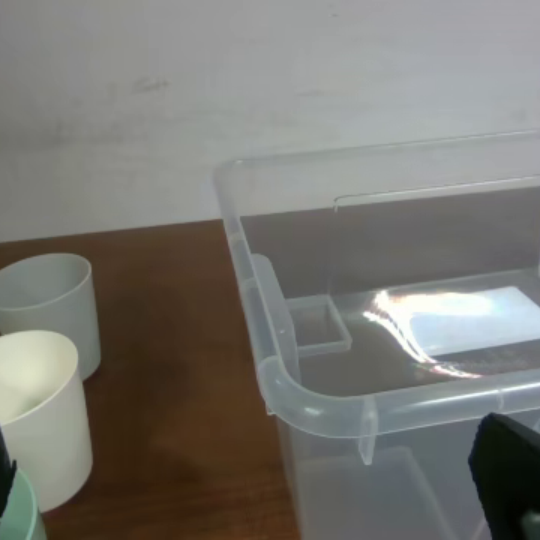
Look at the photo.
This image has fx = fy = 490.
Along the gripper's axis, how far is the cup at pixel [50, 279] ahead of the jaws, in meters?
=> For the fingertips to be even with the cup at pixel [50, 279], the arm must advance 0.263 meters.
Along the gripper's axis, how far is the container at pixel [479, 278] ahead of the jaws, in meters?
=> For the fingertips to be even with the container at pixel [479, 278], the arm must advance 0.333 meters.
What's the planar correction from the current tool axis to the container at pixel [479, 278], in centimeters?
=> Aligning the claw with the container at pixel [479, 278] in gripper coordinates takes 21.7 centimeters right and 13.3 centimeters down.
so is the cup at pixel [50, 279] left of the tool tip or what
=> Yes.
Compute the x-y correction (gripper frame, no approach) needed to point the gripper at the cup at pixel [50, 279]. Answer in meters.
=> To center the cup at pixel [50, 279] on the tool axis, the gripper moves 0.151 meters left and 0.099 meters down.
